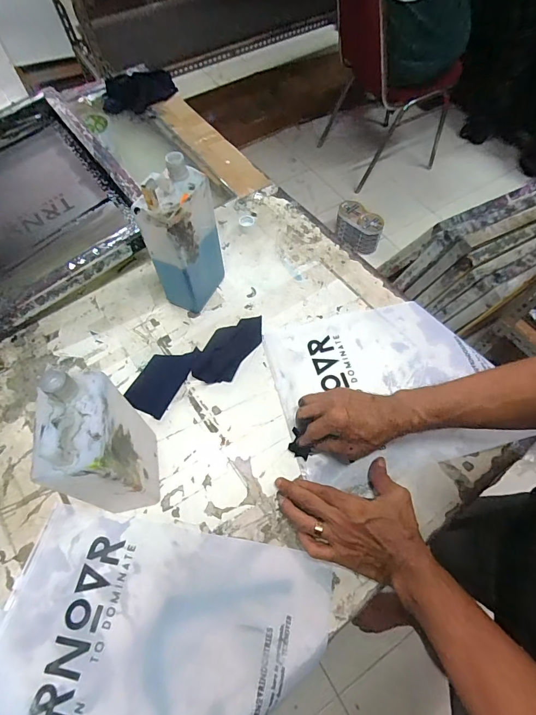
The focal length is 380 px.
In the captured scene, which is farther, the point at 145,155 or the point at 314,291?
the point at 145,155

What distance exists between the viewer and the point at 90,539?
45.1cm

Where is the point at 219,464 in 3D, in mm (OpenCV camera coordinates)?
(-64, 140, 494)

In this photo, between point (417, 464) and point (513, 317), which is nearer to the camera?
point (417, 464)

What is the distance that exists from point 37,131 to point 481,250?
1.098 m

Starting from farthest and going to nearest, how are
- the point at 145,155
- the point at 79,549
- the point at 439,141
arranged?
the point at 439,141 > the point at 145,155 > the point at 79,549

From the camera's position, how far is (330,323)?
0.597m

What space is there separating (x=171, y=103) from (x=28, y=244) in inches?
18.43

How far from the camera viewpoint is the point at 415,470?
487 millimetres

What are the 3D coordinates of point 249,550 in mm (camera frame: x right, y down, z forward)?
(-22, 224, 439)

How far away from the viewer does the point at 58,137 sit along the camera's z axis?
739mm

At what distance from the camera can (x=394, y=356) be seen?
562 millimetres

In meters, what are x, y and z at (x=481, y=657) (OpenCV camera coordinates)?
(0.169, 0.238, 0.299)

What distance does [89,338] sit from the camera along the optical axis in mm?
586

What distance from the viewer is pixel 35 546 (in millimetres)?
446

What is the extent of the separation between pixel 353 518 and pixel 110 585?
28.4cm

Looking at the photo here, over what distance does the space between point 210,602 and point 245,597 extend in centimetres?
3.9

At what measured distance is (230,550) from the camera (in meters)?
0.440

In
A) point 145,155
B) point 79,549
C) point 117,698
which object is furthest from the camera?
point 145,155

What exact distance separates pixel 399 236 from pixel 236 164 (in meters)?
1.153

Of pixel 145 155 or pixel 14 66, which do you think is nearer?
pixel 145 155

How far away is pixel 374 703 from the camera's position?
97.1 centimetres

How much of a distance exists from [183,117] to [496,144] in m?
1.673
